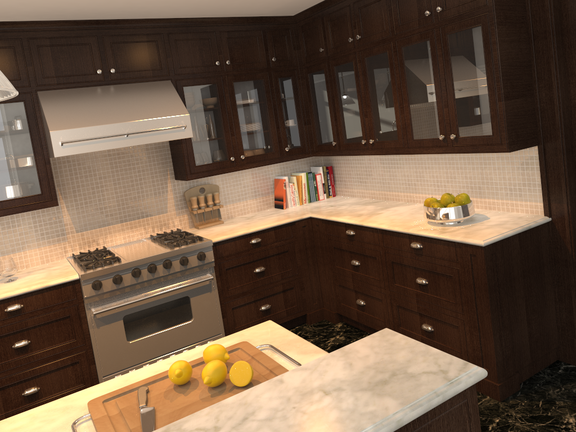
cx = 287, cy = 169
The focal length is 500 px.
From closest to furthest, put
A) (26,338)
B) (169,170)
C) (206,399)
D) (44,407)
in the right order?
(206,399) < (44,407) < (26,338) < (169,170)

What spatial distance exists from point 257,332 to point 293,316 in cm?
222

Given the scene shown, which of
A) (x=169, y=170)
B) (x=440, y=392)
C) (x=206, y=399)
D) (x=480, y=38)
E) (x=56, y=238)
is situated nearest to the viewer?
(x=440, y=392)

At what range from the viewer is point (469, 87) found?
2945mm

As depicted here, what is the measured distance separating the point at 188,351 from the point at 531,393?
2.05 m

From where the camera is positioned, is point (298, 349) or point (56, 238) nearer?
point (298, 349)

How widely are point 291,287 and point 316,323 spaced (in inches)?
15.6

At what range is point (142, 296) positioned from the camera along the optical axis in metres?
3.40

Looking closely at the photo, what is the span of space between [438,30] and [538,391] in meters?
2.17

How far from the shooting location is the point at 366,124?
3.79 m

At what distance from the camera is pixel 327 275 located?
4.05 metres

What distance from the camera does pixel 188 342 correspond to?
3.57m

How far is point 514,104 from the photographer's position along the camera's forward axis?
9.22 feet

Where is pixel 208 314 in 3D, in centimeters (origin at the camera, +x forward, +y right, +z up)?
(365, -58, -107)

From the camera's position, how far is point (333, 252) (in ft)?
12.9

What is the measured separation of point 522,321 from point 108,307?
255 cm

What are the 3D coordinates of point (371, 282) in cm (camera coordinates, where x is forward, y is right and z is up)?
(357, 60, -81)

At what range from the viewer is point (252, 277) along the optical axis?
152 inches

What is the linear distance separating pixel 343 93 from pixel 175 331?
2196 millimetres

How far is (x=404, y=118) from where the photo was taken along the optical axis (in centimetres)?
344

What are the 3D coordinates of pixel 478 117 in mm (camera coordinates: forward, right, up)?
(2925, 1125, 302)

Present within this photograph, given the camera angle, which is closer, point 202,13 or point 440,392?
point 440,392
